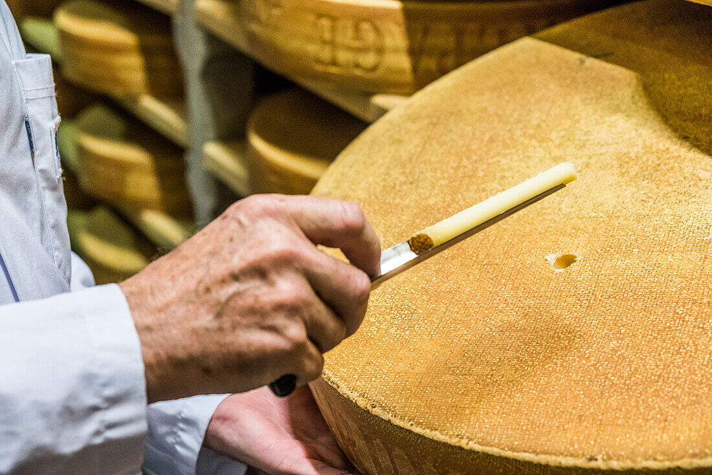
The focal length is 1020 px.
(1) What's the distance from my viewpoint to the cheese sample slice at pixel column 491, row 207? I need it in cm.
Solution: 48.6 centimeters
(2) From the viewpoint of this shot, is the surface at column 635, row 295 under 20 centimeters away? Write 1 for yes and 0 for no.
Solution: 0
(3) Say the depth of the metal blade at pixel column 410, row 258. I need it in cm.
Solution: 47.5 centimeters
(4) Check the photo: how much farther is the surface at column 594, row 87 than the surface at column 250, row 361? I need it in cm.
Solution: 20.5 centimeters
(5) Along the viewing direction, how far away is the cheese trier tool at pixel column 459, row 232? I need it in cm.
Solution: 47.8 centimeters
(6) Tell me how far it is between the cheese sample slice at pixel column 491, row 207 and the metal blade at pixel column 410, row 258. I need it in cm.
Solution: 4.8 centimeters
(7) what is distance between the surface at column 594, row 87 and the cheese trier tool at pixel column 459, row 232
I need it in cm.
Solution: 21.4 centimeters
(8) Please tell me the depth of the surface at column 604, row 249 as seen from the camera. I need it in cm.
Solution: 52.1 centimeters
